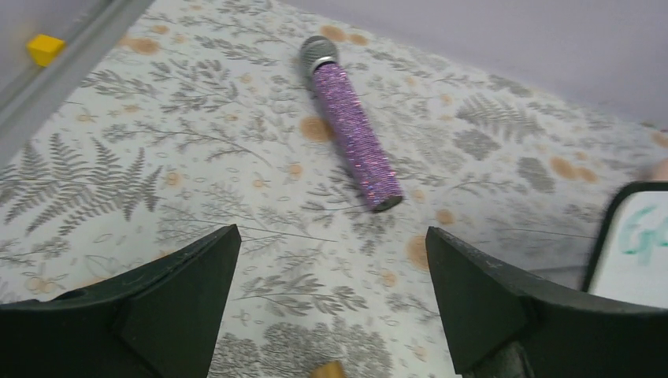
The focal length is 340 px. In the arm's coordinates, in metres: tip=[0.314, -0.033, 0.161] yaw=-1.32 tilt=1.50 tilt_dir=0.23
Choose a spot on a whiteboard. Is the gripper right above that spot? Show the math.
Whiteboard: pixel (629, 279)
Spot straight below the gripper: (283, 322)
Error right in the image ≈ 0.203 m
Error up in the image ≈ 0.008 m
Image right, in the arm's axes = (cos(yaw), sin(yaw)) = (cos(-1.32), sin(-1.32)) = (0.248, -0.969)
Image up, in the arm's axes = (-sin(yaw), cos(yaw)) = (0.969, 0.248)
Move = error right × image right + error up × image up = 0.203 × (0.248, -0.969) + 0.008 × (0.969, 0.248) = (0.058, -0.195) m
Target = tip + move = (0.314, -0.033) + (0.058, -0.195) = (0.372, -0.228) m
Length of the move = √(0.058² + (-0.195)²) = 0.203 m
Lined up (within 0.02 m)? 0.203 ≥ 0.02, so no
